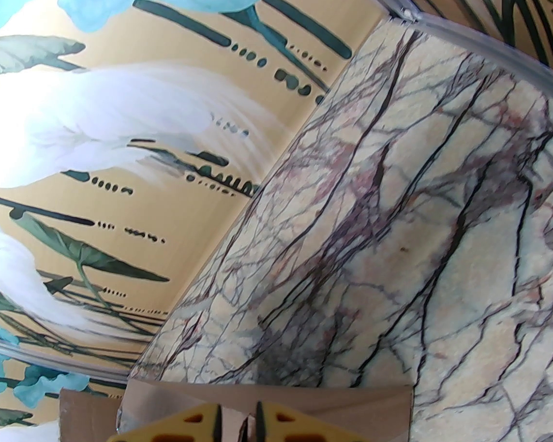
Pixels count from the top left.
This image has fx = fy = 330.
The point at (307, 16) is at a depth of 38.8 centimetres.
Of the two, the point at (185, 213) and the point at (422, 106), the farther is the point at (185, 213).
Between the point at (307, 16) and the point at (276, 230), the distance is 31.5 centimetres.
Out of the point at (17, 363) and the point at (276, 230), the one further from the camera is the point at (17, 363).
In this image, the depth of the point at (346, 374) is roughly 28.5 centimetres.
